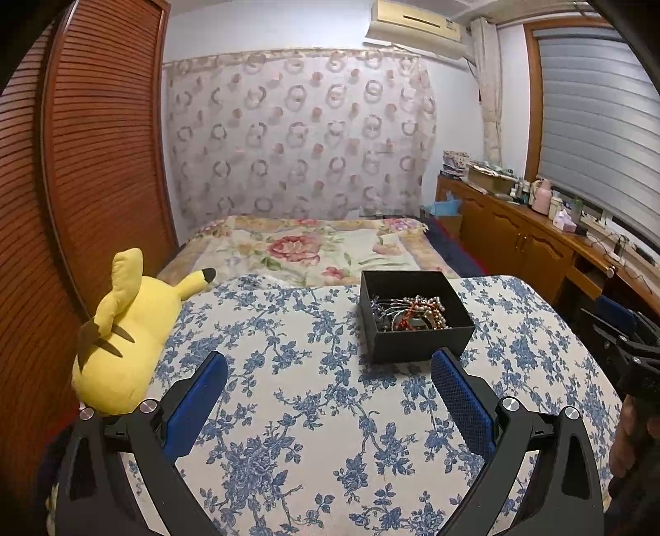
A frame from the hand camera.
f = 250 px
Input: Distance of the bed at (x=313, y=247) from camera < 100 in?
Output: yes
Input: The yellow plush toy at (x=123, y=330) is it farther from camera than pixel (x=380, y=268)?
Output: no
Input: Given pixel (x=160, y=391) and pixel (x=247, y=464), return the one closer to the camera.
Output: Going with pixel (x=247, y=464).
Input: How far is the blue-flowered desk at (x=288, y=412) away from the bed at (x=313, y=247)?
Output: Roughly 40.4 in in a straight line.
